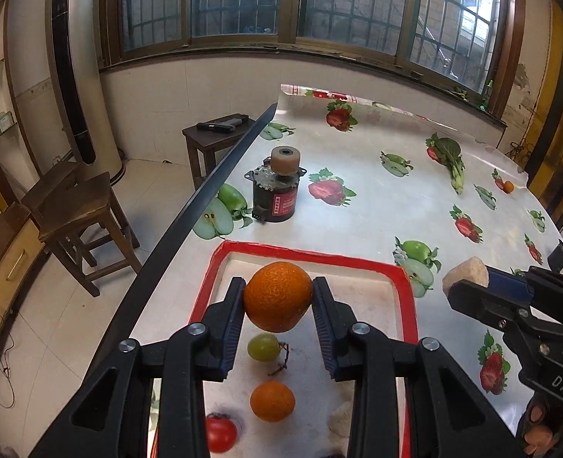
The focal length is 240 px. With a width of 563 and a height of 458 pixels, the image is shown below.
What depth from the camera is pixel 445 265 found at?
0.276m

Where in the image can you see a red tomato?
[220, 432]

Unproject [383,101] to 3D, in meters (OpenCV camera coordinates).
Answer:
(0.561, -0.690, 1.067)

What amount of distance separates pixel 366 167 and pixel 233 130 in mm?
858

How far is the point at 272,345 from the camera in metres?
0.181

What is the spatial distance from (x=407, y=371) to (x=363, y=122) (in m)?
0.558

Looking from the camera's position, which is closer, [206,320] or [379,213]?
[206,320]

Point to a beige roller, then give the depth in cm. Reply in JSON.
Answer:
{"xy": [284, 161], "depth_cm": 25.3}

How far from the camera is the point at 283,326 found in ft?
0.369

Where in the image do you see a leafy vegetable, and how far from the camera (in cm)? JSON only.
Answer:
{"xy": [453, 162], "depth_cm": 43.4}

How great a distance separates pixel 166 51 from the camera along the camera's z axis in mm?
1115

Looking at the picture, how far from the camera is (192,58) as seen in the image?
1.071 m

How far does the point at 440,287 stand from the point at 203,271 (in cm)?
29.3

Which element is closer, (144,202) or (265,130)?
(265,130)

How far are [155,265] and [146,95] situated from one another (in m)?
1.632

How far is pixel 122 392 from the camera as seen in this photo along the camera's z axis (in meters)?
0.043

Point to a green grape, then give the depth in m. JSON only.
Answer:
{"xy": [263, 348], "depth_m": 0.179}

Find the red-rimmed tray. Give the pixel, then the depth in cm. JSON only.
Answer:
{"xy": [312, 255], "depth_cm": 24.2}

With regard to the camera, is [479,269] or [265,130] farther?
[265,130]

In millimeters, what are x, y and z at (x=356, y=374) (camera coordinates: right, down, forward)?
(26, 50, 68)

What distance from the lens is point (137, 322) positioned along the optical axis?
7.04 inches

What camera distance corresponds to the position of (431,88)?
910 millimetres
